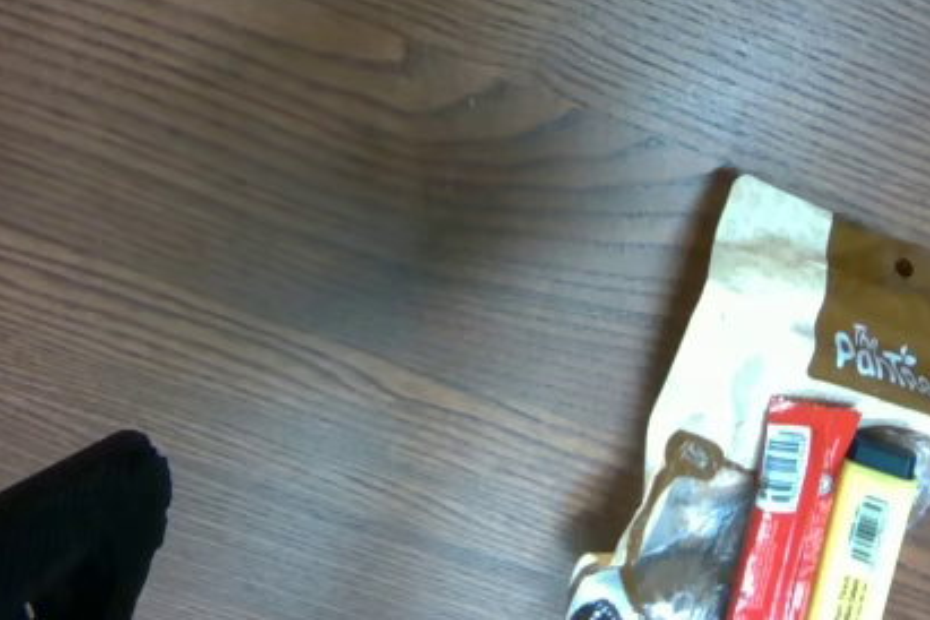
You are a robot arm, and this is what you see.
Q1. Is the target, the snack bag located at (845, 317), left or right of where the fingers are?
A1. I'd say right.

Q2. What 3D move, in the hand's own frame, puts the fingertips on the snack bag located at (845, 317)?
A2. It's 0.110 m to the right, 0.076 m down and 0.149 m forward in the gripper's frame.

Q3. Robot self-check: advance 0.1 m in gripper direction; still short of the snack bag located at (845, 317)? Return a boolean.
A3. True

